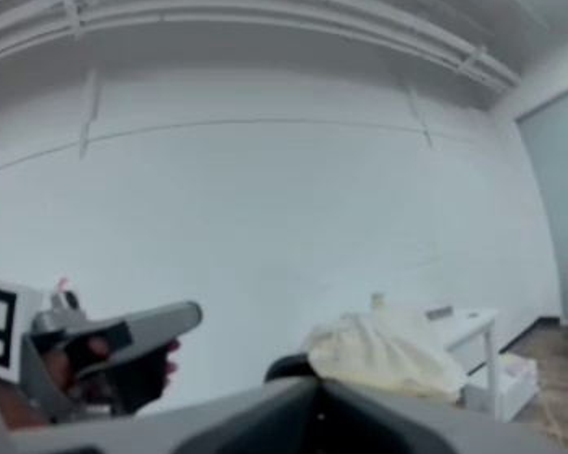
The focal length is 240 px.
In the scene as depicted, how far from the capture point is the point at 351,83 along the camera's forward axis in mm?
1837

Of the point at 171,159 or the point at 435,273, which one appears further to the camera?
the point at 435,273

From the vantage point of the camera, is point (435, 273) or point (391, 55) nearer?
point (435, 273)

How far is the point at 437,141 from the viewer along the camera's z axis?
1.906 meters

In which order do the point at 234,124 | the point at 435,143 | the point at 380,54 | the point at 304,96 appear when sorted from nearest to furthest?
the point at 234,124 → the point at 304,96 → the point at 435,143 → the point at 380,54

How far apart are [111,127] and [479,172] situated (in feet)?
9.907

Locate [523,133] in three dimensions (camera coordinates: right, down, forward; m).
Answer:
(2.622, -1.174, 1.942)

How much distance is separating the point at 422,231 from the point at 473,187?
887mm

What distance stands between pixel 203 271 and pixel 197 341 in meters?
0.364

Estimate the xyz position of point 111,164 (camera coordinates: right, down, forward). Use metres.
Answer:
(-0.994, -0.377, 1.288)

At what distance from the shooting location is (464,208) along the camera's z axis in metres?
1.790

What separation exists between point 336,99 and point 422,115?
2.869 ft

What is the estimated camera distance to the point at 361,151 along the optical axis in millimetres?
1665

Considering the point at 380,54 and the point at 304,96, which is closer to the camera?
the point at 304,96

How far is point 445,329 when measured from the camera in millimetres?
936

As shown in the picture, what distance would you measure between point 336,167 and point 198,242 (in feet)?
3.185

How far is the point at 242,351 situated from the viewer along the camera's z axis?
1.184 meters

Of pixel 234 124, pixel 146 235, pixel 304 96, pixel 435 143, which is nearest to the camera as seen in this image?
pixel 146 235

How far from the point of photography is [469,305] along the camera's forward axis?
1567mm

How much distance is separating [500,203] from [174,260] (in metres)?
2.913

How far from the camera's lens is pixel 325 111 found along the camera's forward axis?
1.691m

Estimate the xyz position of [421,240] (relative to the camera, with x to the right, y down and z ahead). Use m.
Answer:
(0.989, 0.081, 1.596)

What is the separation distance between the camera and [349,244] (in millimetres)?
1466
